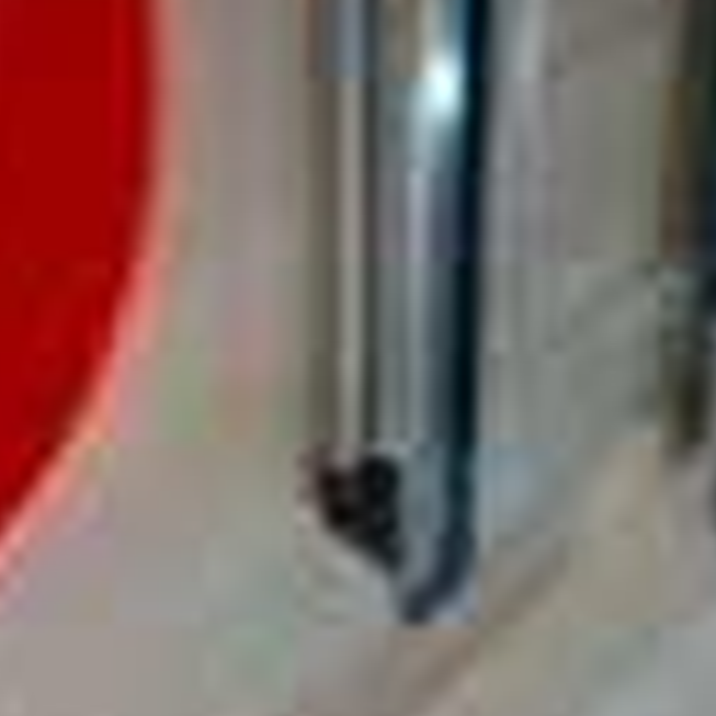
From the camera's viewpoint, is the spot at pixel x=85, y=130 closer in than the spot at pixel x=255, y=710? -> Yes
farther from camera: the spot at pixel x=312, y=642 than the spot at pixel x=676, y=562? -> No
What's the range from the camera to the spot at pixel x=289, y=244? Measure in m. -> 0.372
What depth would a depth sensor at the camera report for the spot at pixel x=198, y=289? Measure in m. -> 0.354
